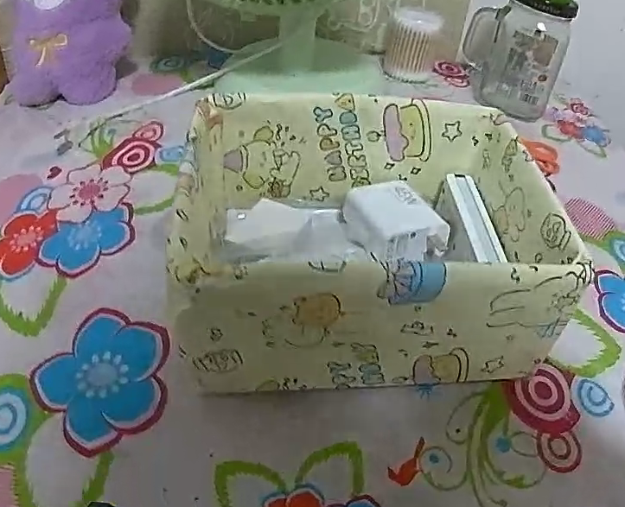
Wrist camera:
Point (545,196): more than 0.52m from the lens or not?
no
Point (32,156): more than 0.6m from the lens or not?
no
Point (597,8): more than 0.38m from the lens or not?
yes
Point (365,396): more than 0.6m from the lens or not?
no
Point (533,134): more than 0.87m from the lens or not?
no
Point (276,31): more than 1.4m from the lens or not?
no
